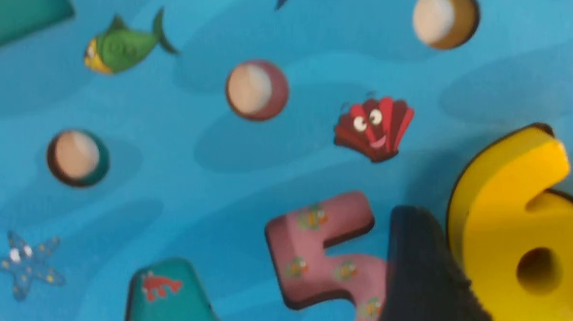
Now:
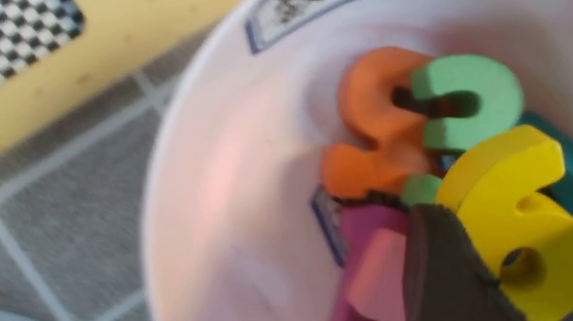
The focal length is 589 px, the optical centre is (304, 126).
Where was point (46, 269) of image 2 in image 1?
out of view
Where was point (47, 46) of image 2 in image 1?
out of view
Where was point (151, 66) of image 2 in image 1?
out of view
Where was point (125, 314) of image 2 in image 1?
out of view
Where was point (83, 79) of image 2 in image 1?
out of view
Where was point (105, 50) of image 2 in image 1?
out of view
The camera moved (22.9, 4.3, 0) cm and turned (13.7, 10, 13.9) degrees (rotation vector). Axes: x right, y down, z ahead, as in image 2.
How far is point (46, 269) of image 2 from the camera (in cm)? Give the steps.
In image 1: out of view, so can't triangulate
Estimated depth: about 13.8 cm
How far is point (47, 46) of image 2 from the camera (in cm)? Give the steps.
In image 1: out of view, so can't triangulate
Estimated depth: about 14.0 cm
